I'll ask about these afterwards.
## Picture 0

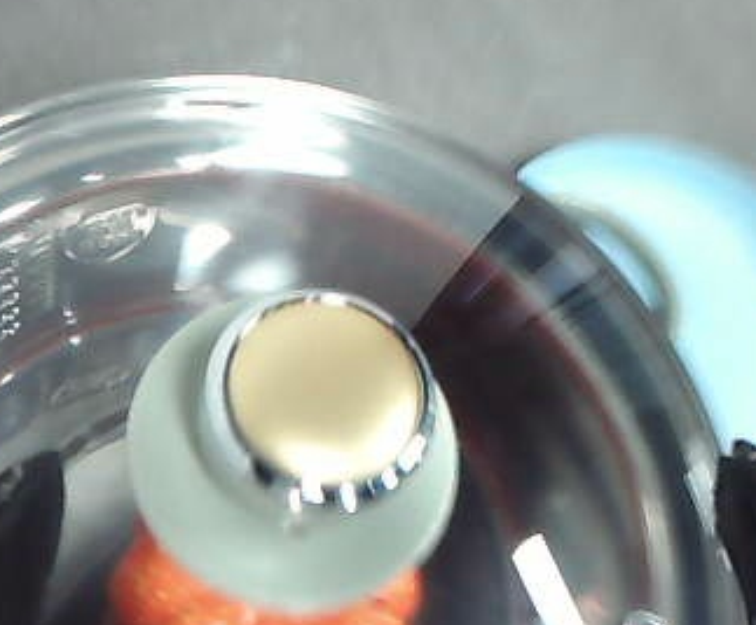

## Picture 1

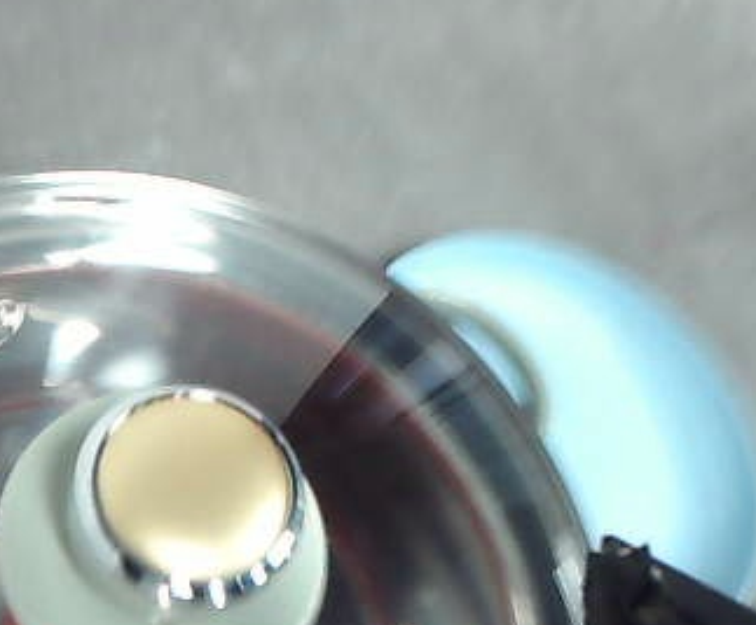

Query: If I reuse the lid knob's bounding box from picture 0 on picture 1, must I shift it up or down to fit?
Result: down
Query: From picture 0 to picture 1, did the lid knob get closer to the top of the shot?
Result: no
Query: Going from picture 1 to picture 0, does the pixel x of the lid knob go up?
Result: yes
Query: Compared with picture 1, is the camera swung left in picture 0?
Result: yes
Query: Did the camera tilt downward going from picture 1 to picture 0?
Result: yes
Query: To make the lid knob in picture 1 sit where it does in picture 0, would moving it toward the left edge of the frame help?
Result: no
